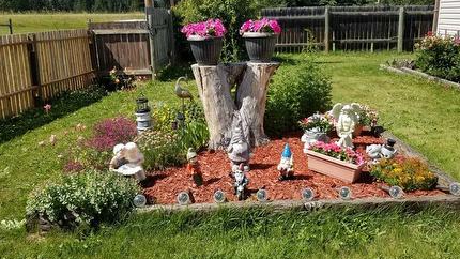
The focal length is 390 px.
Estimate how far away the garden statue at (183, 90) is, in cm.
533.6
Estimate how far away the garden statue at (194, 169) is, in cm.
402.7
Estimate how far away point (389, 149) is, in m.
4.418
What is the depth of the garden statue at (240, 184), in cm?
369.3
